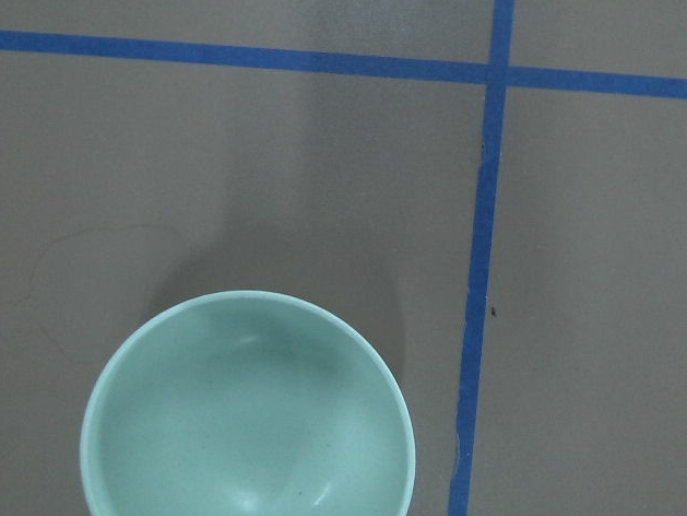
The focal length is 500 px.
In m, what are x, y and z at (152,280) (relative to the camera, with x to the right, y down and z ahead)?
(-0.098, 0.011, 0.258)

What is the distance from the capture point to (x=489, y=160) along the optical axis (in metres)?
0.253

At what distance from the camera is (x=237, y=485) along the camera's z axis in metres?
0.249

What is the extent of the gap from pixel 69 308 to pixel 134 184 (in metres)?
0.073

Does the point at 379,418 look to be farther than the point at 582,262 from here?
No

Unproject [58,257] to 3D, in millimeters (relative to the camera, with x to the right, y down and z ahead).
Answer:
(-146, 0, 259)

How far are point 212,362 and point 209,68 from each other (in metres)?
0.147

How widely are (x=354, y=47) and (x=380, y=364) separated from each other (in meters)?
0.158

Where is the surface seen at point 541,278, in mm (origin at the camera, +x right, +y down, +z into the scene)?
(100, 10, 254)

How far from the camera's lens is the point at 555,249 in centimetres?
25.3

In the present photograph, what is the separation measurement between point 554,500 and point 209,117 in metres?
0.262

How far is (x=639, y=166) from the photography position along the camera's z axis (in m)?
0.251

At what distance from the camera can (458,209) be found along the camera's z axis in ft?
0.833

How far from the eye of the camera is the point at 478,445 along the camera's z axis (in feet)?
0.843

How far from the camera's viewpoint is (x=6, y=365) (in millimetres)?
261

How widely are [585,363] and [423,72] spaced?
0.168m

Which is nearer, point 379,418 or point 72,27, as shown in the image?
point 379,418

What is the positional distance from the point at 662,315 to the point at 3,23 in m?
0.366

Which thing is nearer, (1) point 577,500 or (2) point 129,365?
(2) point 129,365

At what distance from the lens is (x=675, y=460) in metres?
0.255

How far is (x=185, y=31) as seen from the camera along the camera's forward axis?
0.255 m
